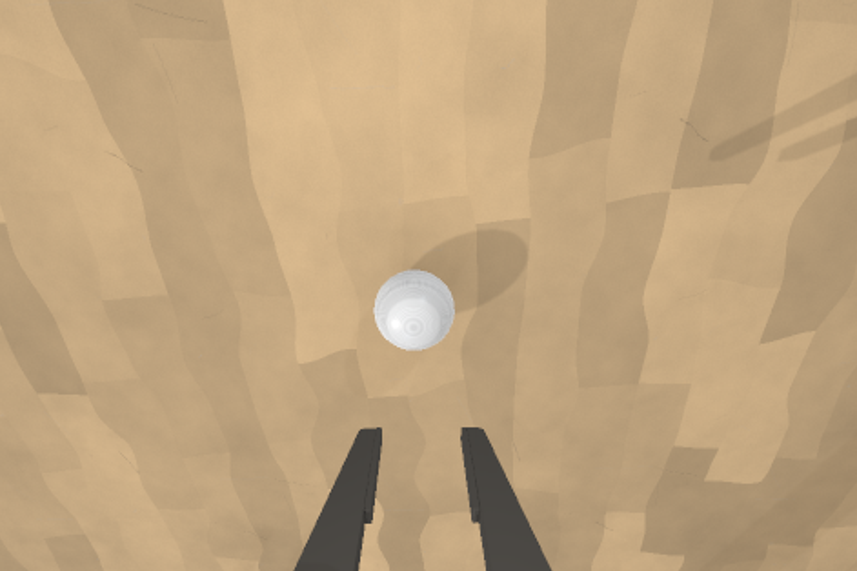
remaining end effector advance to the ball? In centimeters, please.
7.7 centimeters
Fingers closer to pixel <40, 270> or pixel <104, 206>?
pixel <104, 206>
How much does the wrist need to advance for the fingertips to be even with pixel <59, 115>? In centimeters, please.
12.0 centimeters
pointing at the ball: required horizontal and vertical move
In centimeters, please.
left: 0.3 centimeters, then up: 1.1 centimeters
to point at pixel <59, 115> how must the gripper move in left right and up down
In centimeters, please.
left: 17.4 centimeters, then up: 9.5 centimeters
